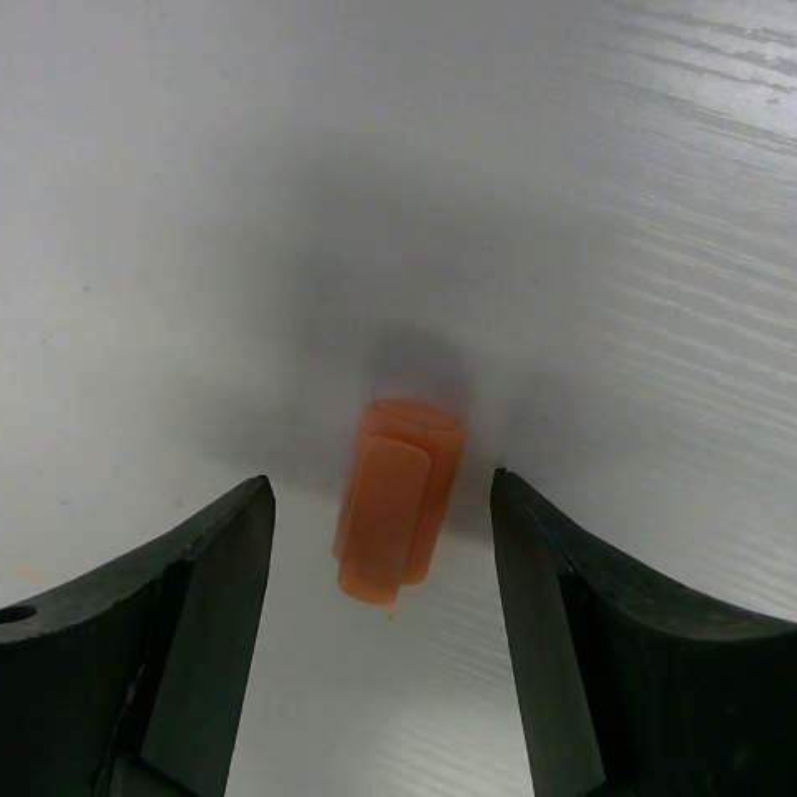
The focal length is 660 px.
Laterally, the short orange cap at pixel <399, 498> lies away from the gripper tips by 0.004 m to the right.
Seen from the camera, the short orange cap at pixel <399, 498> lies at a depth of 0.140 m.
